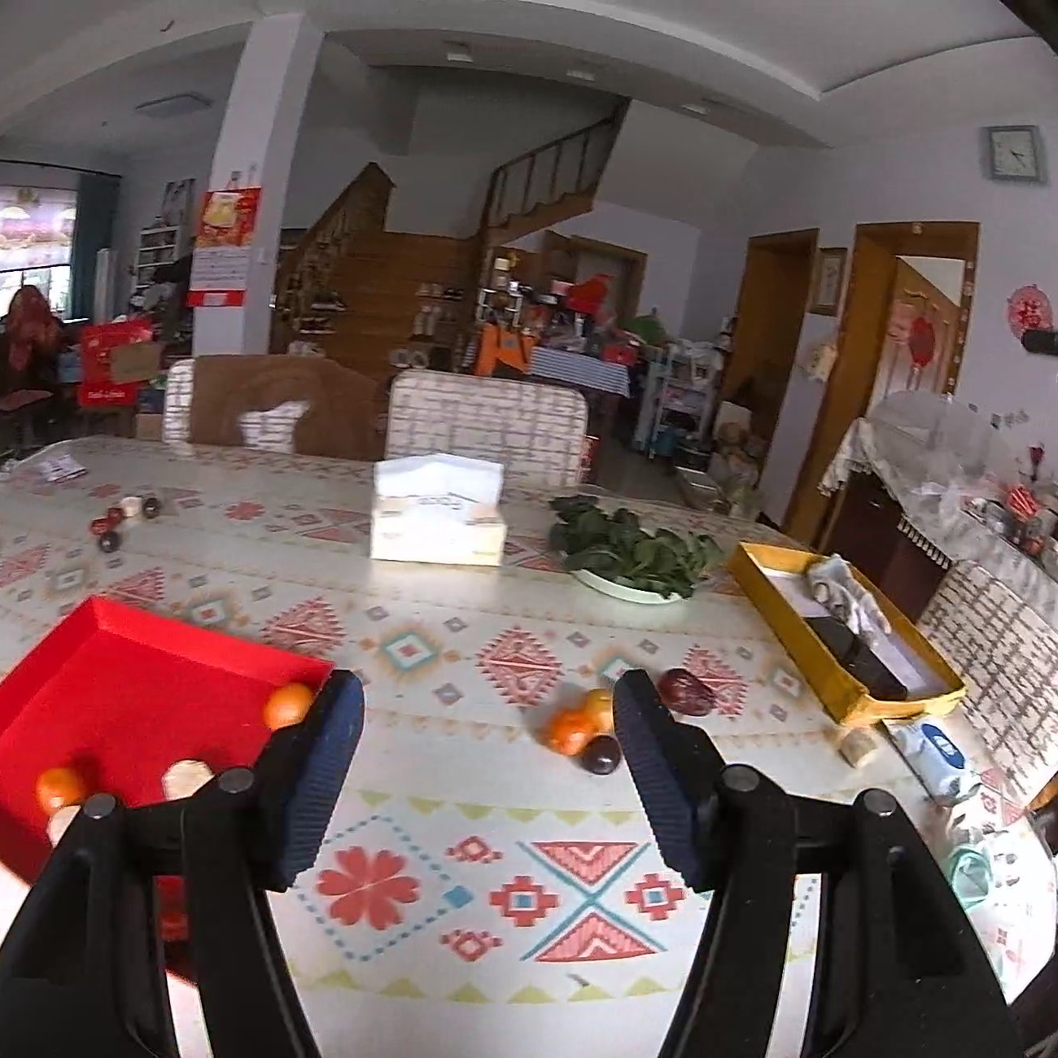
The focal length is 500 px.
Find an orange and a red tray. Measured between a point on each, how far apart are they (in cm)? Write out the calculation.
Orange: pixel (571, 729), depth ≈ 31.6 cm
Red tray: pixel (124, 692), depth ≈ 28.4 cm
Gap in the image plane ≈ 32.2 cm
Depth gap = 31.6 − 28.4 = 3.2 cm
Total distance = √(gap in the image plane² + depth gap²) = √(32.2² + 3.2²) = 32.4 cm
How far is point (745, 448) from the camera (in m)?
3.25
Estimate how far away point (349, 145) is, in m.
3.81
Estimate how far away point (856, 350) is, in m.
2.15
